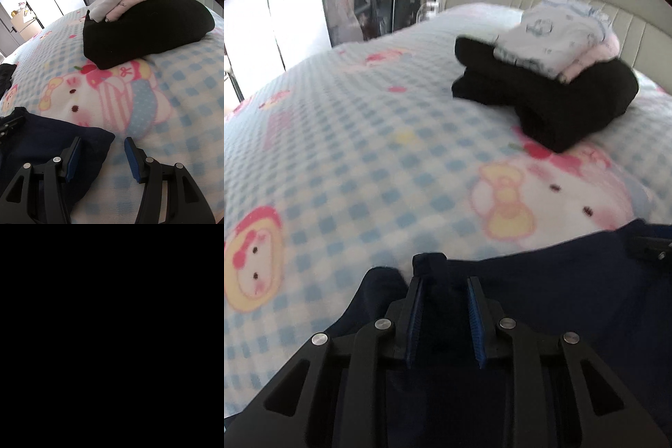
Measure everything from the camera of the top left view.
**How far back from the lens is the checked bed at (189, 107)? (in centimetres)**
9.5 cm

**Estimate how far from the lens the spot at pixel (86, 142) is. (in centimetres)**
11.0 cm

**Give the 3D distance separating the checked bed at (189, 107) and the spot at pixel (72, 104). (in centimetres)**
15.6 cm

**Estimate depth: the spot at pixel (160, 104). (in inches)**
4.5 in

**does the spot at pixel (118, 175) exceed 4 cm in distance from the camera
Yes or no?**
yes

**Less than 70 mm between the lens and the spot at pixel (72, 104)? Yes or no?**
no

